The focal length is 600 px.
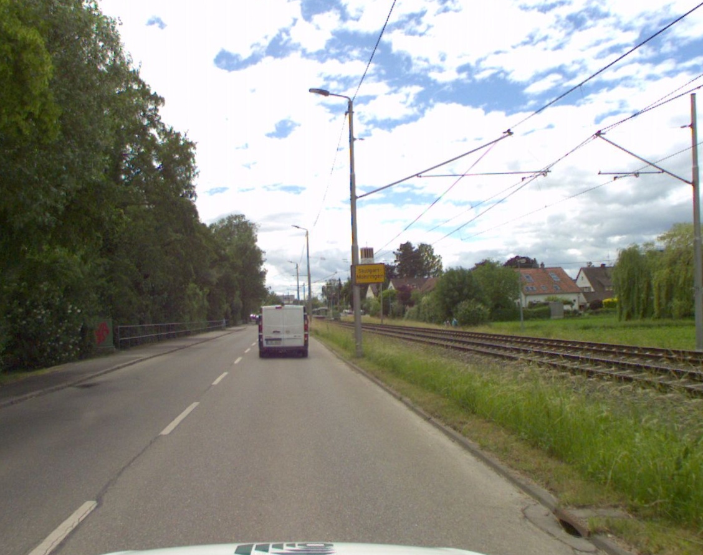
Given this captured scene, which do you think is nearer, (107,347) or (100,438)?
(100,438)

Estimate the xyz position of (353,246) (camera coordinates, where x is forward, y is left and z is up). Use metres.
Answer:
(20.29, 0.00, 0.99)

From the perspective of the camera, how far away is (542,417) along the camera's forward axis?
6620mm

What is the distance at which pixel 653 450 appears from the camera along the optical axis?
4.61 metres

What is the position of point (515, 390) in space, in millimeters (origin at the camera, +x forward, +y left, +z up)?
(7618, -1954, -1382)

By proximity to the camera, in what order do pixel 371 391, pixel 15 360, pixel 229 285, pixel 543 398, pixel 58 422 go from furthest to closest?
pixel 229 285, pixel 15 360, pixel 371 391, pixel 58 422, pixel 543 398

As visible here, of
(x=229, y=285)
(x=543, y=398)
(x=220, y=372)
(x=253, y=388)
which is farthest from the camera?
(x=229, y=285)

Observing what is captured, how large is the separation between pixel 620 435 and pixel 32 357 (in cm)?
2426

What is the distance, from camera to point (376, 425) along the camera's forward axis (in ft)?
26.9

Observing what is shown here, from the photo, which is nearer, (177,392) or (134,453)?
(134,453)

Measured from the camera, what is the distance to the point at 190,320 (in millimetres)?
51587

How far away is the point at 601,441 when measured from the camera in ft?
18.2

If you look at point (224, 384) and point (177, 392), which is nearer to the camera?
point (177, 392)

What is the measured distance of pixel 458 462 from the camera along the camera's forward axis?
6.19m

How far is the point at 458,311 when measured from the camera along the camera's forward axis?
242ft

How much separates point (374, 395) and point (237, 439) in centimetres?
438

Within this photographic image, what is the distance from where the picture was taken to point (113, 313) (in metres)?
31.6

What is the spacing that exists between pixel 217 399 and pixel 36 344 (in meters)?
16.2

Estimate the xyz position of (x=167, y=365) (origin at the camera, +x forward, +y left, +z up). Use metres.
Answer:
(19.50, 6.19, -2.93)

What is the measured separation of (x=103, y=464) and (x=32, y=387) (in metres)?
8.74

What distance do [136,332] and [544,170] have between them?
22899 millimetres

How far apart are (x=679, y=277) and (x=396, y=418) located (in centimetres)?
8064

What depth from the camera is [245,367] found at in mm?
17725
